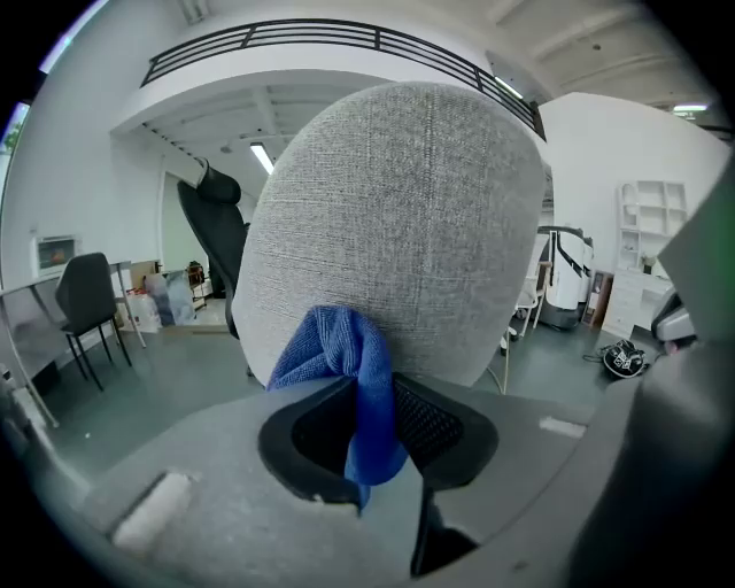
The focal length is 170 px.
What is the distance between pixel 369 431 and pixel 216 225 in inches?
32.75

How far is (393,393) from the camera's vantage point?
84mm

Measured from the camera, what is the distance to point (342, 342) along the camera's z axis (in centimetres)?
8.7

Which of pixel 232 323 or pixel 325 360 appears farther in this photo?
pixel 232 323

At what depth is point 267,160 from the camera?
7.248ft

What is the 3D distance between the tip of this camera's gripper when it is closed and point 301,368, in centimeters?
5.1

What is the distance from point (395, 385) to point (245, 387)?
106.6 cm

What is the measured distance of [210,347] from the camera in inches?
41.99

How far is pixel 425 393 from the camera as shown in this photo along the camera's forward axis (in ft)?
0.226

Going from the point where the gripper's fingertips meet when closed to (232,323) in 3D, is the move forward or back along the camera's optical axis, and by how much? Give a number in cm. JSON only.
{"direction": "forward", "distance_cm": 42.5}

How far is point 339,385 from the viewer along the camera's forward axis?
8.1 centimetres

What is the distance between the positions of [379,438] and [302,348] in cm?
6.6

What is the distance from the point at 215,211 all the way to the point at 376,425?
0.907 m

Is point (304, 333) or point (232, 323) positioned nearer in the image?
point (304, 333)

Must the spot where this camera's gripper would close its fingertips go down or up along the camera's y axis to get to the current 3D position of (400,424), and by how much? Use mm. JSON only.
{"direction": "down", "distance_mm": 20}

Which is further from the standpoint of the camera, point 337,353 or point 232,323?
point 232,323

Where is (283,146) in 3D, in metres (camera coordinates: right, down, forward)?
(-1.506, -2.542, 2.328)

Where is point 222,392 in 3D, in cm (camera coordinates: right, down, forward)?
(-78.6, 53.8, 68.7)

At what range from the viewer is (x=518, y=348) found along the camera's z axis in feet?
3.546

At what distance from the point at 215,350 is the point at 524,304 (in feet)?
7.504

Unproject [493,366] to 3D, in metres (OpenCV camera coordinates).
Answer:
(0.788, 0.481, 0.922)

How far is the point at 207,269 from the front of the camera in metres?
3.261

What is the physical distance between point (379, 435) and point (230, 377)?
118.7 centimetres

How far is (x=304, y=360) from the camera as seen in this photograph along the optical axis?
0.307ft

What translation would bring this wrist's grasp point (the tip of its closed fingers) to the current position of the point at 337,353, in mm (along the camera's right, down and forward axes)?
(-25, -21, -23)
